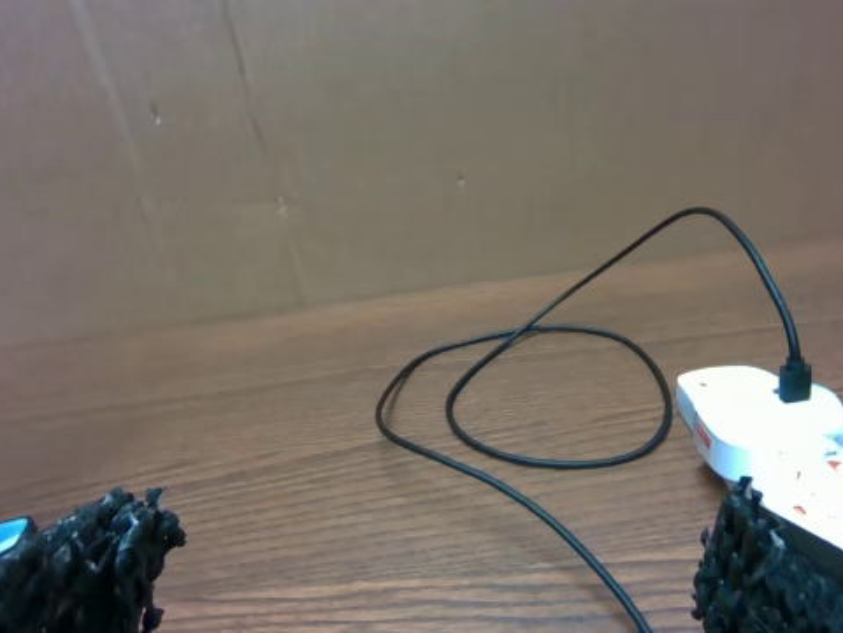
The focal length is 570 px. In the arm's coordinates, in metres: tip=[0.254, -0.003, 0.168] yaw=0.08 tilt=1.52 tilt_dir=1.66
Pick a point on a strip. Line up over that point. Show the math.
Strip: pixel (794, 438)
Where the gripper would land: below the image
Offset right in the image: about 0.157 m
Offset up in the image: about 0.154 m
Image right, in the arm's axes = (cos(yaw), sin(yaw)) = (cos(0.08), sin(0.08)) = (0.997, 0.080)
Image up, in the arm's axes = (-sin(yaw), cos(yaw)) = (-0.080, 0.997)
Move = offset right * image right + offset up * image up = 0.157 * (0.997, 0.080) + 0.154 * (-0.080, 0.997) = (0.144, 0.166) m
New position = tip + move = (0.254, -0.003) + (0.144, 0.166) = (0.398, 0.163) m
Distance to move = sqrt(0.144^2 + 0.166^2) = 0.220 m
Lined up before the move (within 0.02 m)? 0.220 >= 0.02, so no
